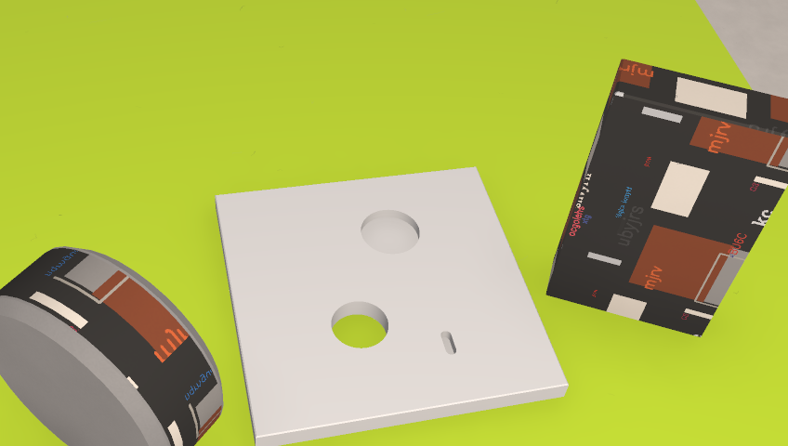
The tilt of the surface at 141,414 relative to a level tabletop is 69 degrees.
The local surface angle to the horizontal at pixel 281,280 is 0 degrees.
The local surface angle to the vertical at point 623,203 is 0 degrees.
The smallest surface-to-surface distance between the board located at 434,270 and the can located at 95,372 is 2 centimeters.
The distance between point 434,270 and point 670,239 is 10 centimeters.
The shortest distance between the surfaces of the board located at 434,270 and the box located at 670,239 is 1 centimeter.
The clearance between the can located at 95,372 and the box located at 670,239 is 16 centimeters.
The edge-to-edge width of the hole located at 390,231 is 3 centimeters.
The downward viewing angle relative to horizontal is 47 degrees.
